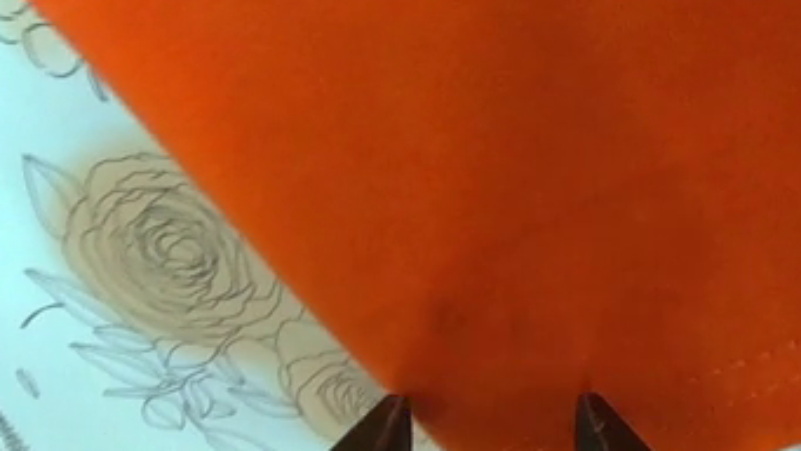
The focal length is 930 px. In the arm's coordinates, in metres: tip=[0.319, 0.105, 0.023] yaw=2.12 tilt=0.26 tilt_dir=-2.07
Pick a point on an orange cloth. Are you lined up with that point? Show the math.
Orange cloth: pixel (762, 83)
Where the gripper would land: (498, 372)
Error right in the image ≈ 0.035 m
Error up in the image ≈ 0.054 m
Image right, in the arm's axes = (cos(yaw), sin(yaw)) = (cos(2.12), sin(2.12)) = (-0.522, 0.853)
Image up, in the arm's axes = (-sin(yaw), cos(yaw)) = (-0.853, -0.522)
Move = error right * image right + error up * image up = 0.035 * (-0.522, 0.853) + 0.054 * (-0.853, -0.522) = (-0.064, 0.002) m
New position = tip + move = (0.319, 0.105) + (-0.064, 0.002) = (0.255, 0.107) m
Distance to move = sqrt((-0.064)^2 + 0.002^2) = 0.064 m
Lined up (within 0.02 m)? 0.064 >= 0.02, so no
